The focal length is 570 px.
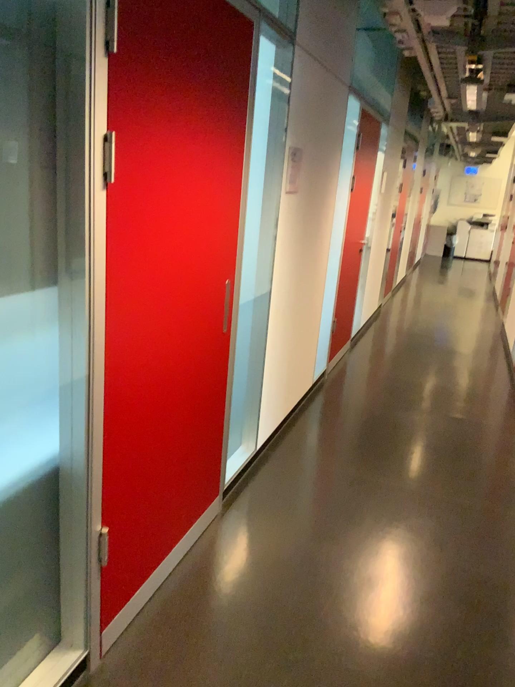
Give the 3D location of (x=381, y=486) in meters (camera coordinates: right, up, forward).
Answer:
(0.68, -0.82, 3.11)

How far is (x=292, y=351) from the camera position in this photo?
3.54 metres

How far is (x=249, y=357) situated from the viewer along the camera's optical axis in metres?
2.92

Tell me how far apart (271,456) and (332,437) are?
522 millimetres

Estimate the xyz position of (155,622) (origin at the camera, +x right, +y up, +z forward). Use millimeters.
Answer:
(-360, -1023, 2037)

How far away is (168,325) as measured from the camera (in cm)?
194

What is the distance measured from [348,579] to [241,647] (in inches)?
22.9

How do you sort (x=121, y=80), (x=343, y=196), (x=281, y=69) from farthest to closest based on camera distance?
(x=343, y=196), (x=281, y=69), (x=121, y=80)

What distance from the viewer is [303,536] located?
2594 mm

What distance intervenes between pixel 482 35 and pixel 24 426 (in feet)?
8.86

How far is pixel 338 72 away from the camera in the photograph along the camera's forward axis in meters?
3.57

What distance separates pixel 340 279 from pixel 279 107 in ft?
6.94

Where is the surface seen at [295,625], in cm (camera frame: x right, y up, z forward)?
(14, -105, 206)

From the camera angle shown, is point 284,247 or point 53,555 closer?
point 53,555

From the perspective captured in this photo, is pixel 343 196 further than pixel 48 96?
Yes

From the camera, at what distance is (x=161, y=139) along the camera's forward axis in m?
1.67

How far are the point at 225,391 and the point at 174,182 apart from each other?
1100 mm

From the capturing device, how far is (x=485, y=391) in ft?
15.6

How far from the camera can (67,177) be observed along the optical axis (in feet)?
4.61

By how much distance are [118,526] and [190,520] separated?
0.65 meters

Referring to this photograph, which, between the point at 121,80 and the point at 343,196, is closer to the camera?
the point at 121,80

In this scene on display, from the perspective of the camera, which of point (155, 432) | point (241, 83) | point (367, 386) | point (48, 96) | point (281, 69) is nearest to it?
point (48, 96)

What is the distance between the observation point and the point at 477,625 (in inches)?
85.0
